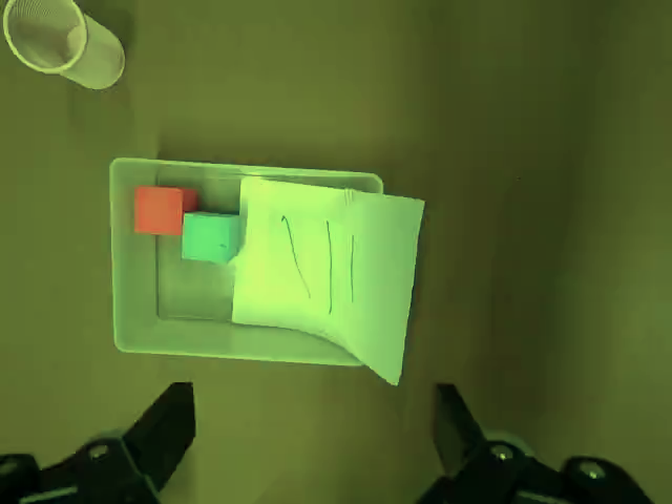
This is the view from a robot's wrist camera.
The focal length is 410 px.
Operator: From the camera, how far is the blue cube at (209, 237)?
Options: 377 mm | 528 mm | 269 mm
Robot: 528 mm
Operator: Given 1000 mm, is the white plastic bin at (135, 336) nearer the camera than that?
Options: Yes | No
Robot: Yes
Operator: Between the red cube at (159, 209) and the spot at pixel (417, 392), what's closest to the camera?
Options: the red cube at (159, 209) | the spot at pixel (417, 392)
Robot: the red cube at (159, 209)
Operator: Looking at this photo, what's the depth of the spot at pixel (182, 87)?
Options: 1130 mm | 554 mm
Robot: 554 mm
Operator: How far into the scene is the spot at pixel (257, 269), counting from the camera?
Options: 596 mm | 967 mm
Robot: 596 mm
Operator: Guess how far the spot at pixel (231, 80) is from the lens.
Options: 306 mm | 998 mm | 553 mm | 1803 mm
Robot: 553 mm
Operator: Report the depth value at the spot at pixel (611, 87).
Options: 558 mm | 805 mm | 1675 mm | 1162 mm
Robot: 558 mm
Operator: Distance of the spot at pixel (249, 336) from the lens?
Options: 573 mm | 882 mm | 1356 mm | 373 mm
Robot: 573 mm
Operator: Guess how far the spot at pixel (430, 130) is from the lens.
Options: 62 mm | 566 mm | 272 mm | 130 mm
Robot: 566 mm
